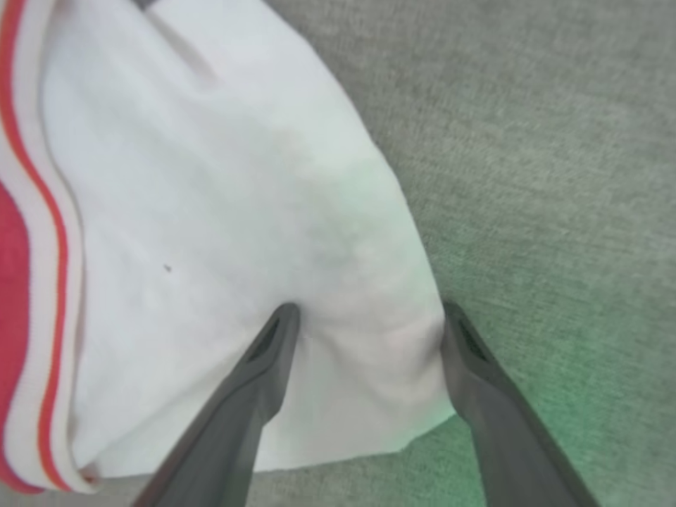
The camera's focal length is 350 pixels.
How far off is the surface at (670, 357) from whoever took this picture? ~8.3 cm
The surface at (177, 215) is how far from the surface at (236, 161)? ~2.2 cm
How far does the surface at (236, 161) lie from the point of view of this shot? ~8.7 cm
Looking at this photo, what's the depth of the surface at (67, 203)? ~9.6 cm
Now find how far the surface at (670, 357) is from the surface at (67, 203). ~16.3 cm
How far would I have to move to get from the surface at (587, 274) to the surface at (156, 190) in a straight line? ~11.1 cm
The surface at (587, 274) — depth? ~8.3 cm
